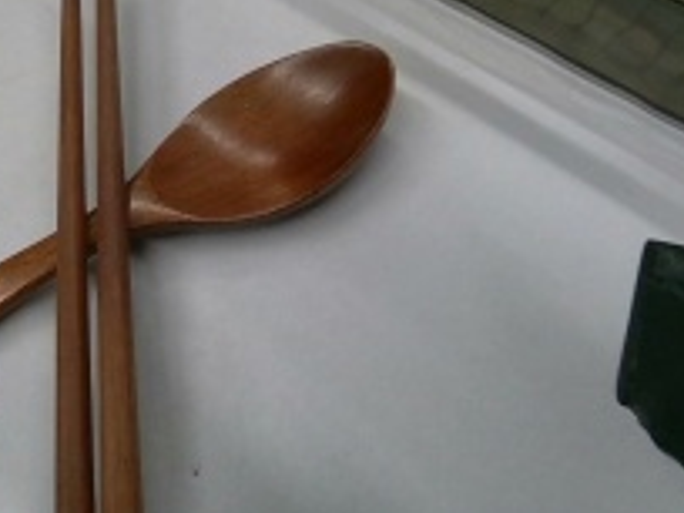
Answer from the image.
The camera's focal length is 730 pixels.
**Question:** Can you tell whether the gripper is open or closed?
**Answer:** No, too little of the gripper can be seen to tell whether it is open or closed.

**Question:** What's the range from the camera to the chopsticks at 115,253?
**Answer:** roughly 0.152 m

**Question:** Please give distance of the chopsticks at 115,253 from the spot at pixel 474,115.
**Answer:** roughly 0.099 m

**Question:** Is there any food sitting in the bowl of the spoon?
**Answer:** No, the spoon has no food in it.

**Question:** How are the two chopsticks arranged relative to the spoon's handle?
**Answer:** Lying across it

